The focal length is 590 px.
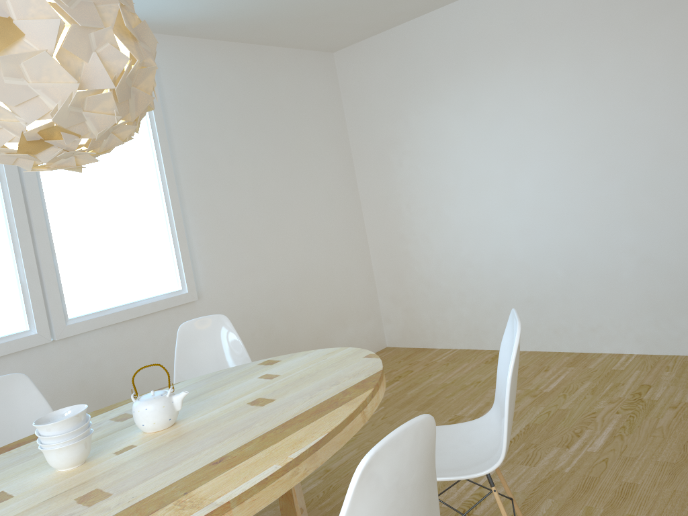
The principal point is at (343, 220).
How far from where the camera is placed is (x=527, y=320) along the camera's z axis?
4482mm

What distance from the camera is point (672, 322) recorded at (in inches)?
151

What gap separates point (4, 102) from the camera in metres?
1.44

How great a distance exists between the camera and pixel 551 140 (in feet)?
13.7

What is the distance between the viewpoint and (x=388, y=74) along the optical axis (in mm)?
4990

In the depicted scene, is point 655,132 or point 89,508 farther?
point 655,132

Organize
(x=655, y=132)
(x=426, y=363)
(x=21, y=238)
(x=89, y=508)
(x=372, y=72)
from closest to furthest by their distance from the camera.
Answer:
(x=89, y=508) < (x=21, y=238) < (x=655, y=132) < (x=426, y=363) < (x=372, y=72)

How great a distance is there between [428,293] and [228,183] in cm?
193

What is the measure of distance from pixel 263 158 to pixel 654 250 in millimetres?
2805

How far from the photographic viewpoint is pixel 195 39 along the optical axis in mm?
4230

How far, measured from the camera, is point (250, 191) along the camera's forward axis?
444cm

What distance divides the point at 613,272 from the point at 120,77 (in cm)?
351

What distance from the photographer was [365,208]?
535cm

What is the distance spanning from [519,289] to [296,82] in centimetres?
243

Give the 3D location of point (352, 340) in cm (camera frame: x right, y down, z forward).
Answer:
(7, 103, 507)

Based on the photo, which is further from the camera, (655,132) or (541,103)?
(541,103)

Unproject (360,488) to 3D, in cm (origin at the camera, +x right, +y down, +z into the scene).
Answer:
(3, 48, 106)

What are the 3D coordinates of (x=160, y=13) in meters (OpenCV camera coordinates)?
(-1.13, -1.27, 3.66)

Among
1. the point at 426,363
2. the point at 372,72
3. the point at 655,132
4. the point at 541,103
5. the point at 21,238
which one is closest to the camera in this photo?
the point at 21,238

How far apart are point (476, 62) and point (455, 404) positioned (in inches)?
96.9

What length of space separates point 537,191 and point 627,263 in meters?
0.77

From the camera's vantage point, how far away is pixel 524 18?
4.17 meters

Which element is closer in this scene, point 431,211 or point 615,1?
point 615,1
